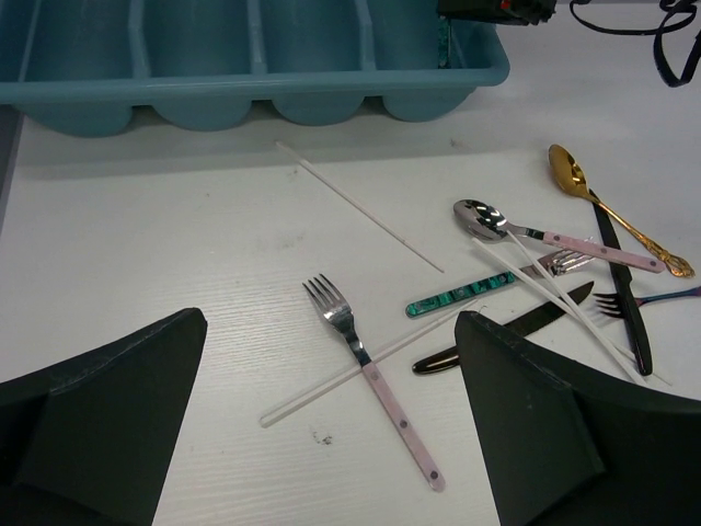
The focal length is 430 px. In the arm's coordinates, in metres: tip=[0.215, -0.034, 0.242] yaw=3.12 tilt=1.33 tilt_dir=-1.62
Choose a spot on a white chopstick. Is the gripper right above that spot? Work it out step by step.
White chopstick: pixel (308, 398)
Going straight down, the gripper lands at: (311, 409)
Offset right in the image: about -0.003 m
Offset up in the image: about 0.009 m
Image right, in the arm's axes = (cos(yaw), sin(yaw)) = (cos(3.12), sin(3.12)) = (-1.000, 0.022)
Image up, in the arm's axes = (-sin(yaw), cos(yaw)) = (-0.022, -1.000)
Move = offset right * image right + offset up * image up = -0.003 * (-1.000, 0.022) + 0.009 * (-0.022, -1.000) = (0.003, -0.009) m
Goal = tip + move = (0.215, -0.034) + (0.003, -0.009) = (0.218, -0.043) m
Distance to move = sqrt(0.003^2 + (-0.009)^2) = 0.009 m
Lined up (within 0.02 m)? 0.009 < 0.02, so yes
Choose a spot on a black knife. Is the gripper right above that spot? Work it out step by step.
Black knife: pixel (541, 316)
Going straight down, the gripper lands at: (311, 409)
Offset right in the image: about 0.220 m
Offset up in the image: about 0.090 m
Image right, in the arm's axes = (cos(yaw), sin(yaw)) = (cos(3.12), sin(3.12)) = (-1.000, 0.022)
Image up, in the arm's axes = (-sin(yaw), cos(yaw)) = (-0.022, -1.000)
Move = offset right * image right + offset up * image up = 0.220 * (-1.000, 0.022) + 0.090 * (-0.022, -1.000) = (-0.222, -0.085) m
Goal = tip + move = (0.215, -0.034) + (-0.222, -0.085) = (-0.007, -0.119) m
Distance to move = sqrt((-0.222)^2 + (-0.085)^2) = 0.238 m
Lined up (within 0.02 m)? 0.238 >= 0.02, so no
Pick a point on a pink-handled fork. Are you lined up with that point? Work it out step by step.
Pink-handled fork: pixel (378, 389)
Going straight down, the gripper lands at: (311, 409)
Offset right in the image: about 0.057 m
Offset up in the image: about 0.017 m
Image right, in the arm's axes = (cos(yaw), sin(yaw)) = (cos(3.12), sin(3.12)) = (-1.000, 0.022)
Image up, in the arm's axes = (-sin(yaw), cos(yaw)) = (-0.022, -1.000)
Move = offset right * image right + offset up * image up = 0.057 * (-1.000, 0.022) + 0.017 * (-0.022, -1.000) = (-0.057, -0.016) m
Goal = tip + move = (0.215, -0.034) + (-0.057, -0.016) = (0.158, -0.050) m
Distance to move = sqrt((-0.057)^2 + (-0.016)^2) = 0.059 m
Lined up (within 0.02 m)? 0.059 >= 0.02, so no
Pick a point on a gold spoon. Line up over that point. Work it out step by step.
Gold spoon: pixel (573, 167)
Going straight down, the gripper lands at: (311, 409)
Offset right in the image: about 0.279 m
Offset up in the image: about 0.259 m
Image right, in the arm's axes = (cos(yaw), sin(yaw)) = (cos(3.12), sin(3.12)) = (-1.000, 0.022)
Image up, in the arm's axes = (-sin(yaw), cos(yaw)) = (-0.022, -1.000)
Move = offset right * image right + offset up * image up = 0.279 * (-1.000, 0.022) + 0.259 * (-0.022, -1.000) = (-0.285, -0.253) m
Goal = tip + move = (0.215, -0.034) + (-0.285, -0.253) = (-0.070, -0.287) m
Distance to move = sqrt((-0.285)^2 + (-0.253)^2) = 0.381 m
Already lined up (within 0.02 m)? 0.381 >= 0.02, so no
